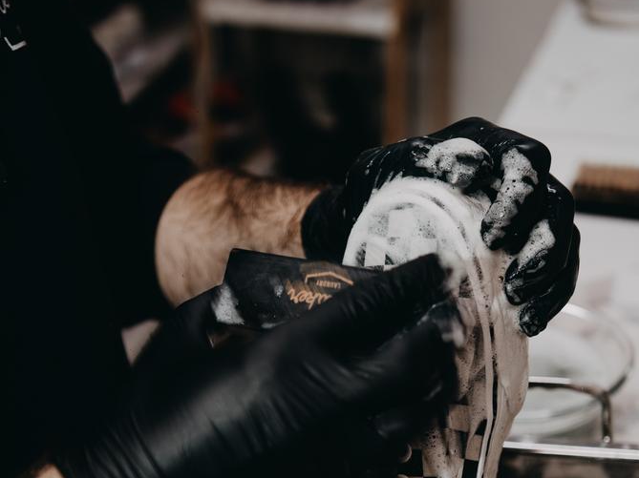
(1) camera to the black nitrile glove near (x=266, y=420) distance pls
Report lengths in centimeters. Answer in JSON.
Solution: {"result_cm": 64.5}
